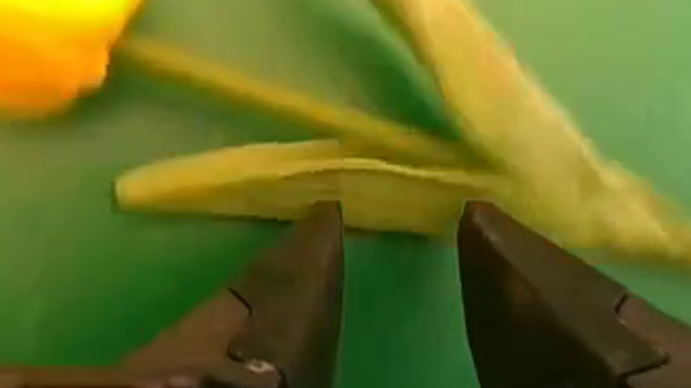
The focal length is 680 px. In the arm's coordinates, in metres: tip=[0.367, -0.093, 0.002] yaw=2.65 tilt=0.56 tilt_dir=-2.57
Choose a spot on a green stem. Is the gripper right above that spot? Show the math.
Green stem: at (374, 134)
Where the gripper would land: (376, 229)
Error right in the image ≈ 0.000 m
Error up in the image ≈ 0.016 m
Image right, in the arm's axes = (cos(yaw), sin(yaw)) = (cos(2.65), sin(2.65)) = (-0.882, 0.472)
Image up, in the arm's axes = (-sin(yaw), cos(yaw)) = (-0.472, -0.882)
Move = error right × image right + error up × image up = 0.000 × (-0.882, 0.472) + 0.016 × (-0.472, -0.882) = (-0.008, -0.014) m
Goal = tip + move = (0.367, -0.093) + (-0.008, -0.014) = (0.359, -0.107) m
Distance to move = √((-0.008)² + (-0.014)²) = 0.016 m
Lined up (within 0.02 m)? 0.016 < 0.02, so yes
